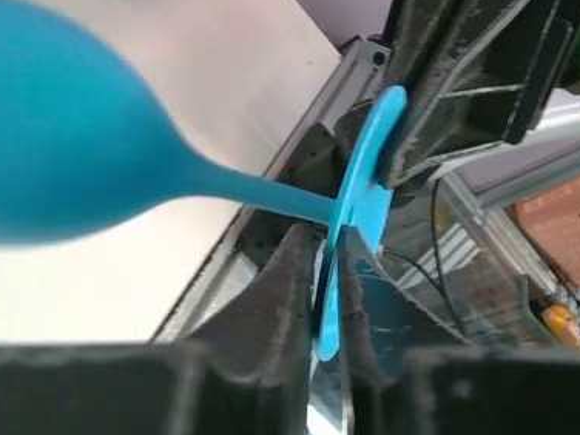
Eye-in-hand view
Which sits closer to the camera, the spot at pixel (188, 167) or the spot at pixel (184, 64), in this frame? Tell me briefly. The spot at pixel (188, 167).
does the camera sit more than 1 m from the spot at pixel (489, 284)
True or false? false
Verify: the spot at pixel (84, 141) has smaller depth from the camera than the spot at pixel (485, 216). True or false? true
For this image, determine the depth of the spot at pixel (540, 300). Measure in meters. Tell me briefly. About 0.864 m.
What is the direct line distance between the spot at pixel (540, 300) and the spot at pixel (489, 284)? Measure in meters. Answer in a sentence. It comes to 0.103 m.
